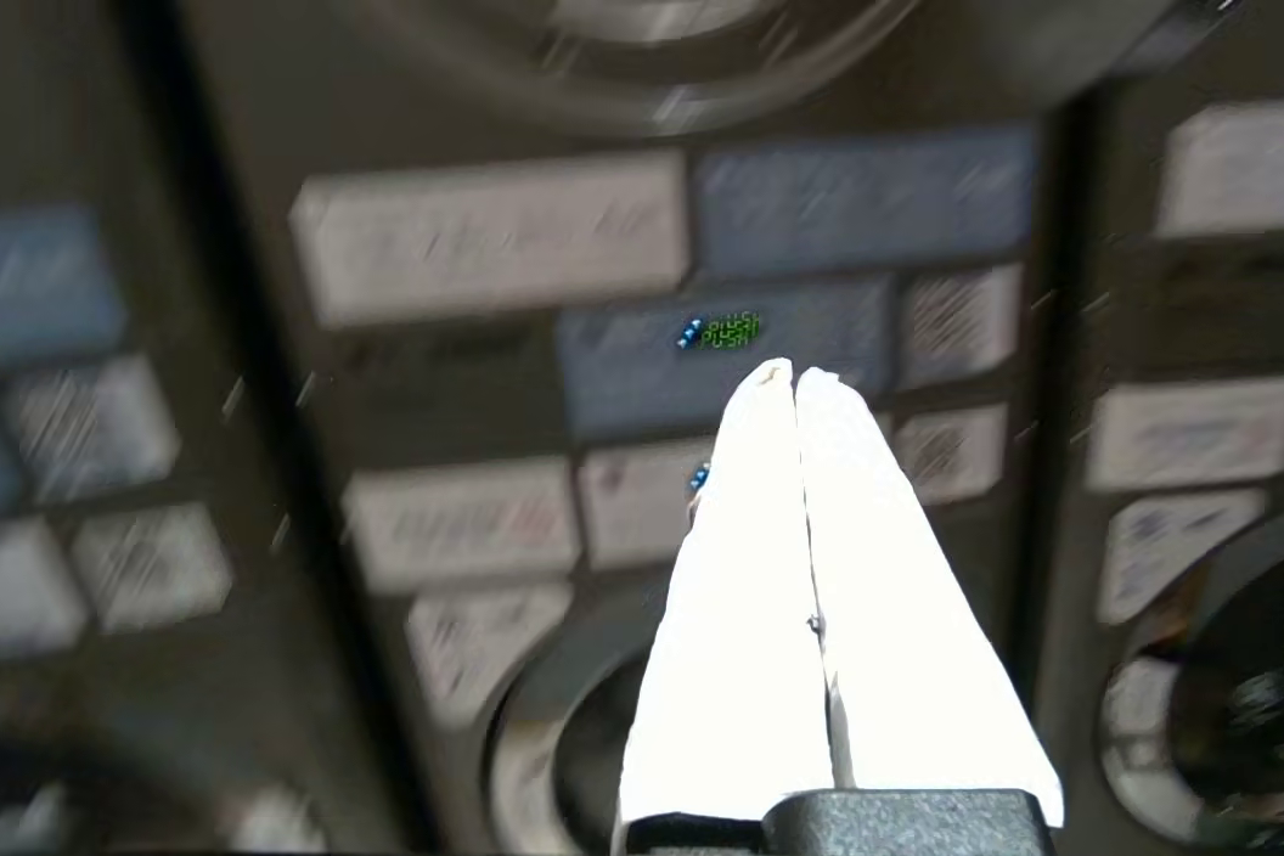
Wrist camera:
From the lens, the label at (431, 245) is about 61.3 centimeters away.
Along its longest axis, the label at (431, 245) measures 29.5 centimeters.
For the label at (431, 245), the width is 10.9 centimeters.
